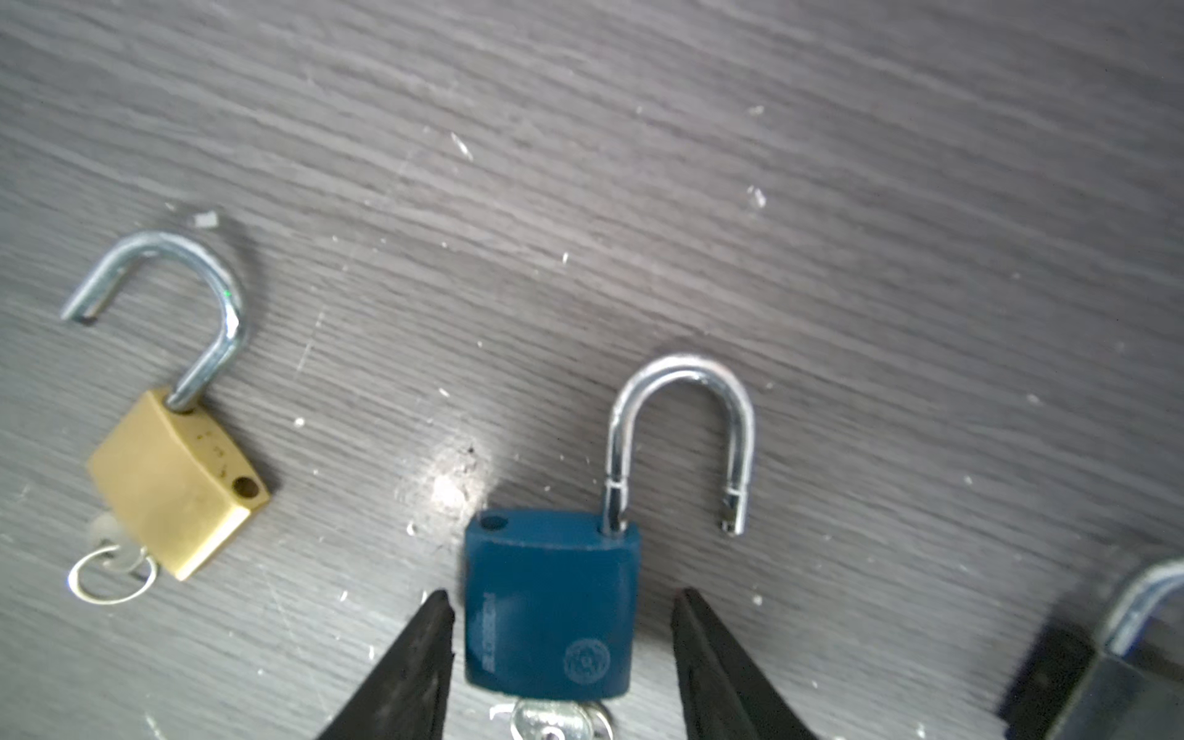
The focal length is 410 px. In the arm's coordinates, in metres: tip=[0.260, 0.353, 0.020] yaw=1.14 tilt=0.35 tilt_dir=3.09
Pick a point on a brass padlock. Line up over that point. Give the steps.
Brass padlock: pixel (182, 489)
Where the gripper would land: (561, 611)
Error right in the picture ~ -0.085 m
Error up in the picture ~ 0.027 m
Picture right, in the arm's axes = (cos(yaw), sin(yaw)) = (cos(1.14), sin(1.14)) = (0.418, 0.909)
Picture up, in the arm's axes = (-sin(yaw), cos(yaw)) = (-0.909, 0.418)
Move = error right * picture right + error up * picture up = -0.085 * (0.418, 0.909) + 0.027 * (-0.909, 0.418) = (-0.060, -0.066) m
Goal = tip + move = (0.260, 0.353) + (-0.060, -0.066) = (0.200, 0.287) m
Length of the move = sqrt((-0.060)**2 + (-0.066)**2) = 0.089 m
Lined up already (within 0.02 m)? 0.089 >= 0.02, so no
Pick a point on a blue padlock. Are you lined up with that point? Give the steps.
Blue padlock: pixel (552, 566)
Where the gripper would land: (561, 611)
Error right in the picture ~ -0.001 m
Error up in the picture ~ 0.015 m
Picture right, in the arm's axes = (cos(yaw), sin(yaw)) = (cos(1.14), sin(1.14)) = (0.418, 0.909)
Picture up, in the arm's axes = (-sin(yaw), cos(yaw)) = (-0.909, 0.418)
Move = error right * picture right + error up * picture up = -0.001 * (0.418, 0.909) + 0.015 * (-0.909, 0.418) = (-0.014, 0.005) m
Goal = tip + move = (0.260, 0.353) + (-0.014, 0.005) = (0.246, 0.358) m
Length of the move = sqrt((-0.014)**2 + 0.005**2) = 0.015 m
Lined up (within 0.02 m)? 0.015 < 0.02, so yes
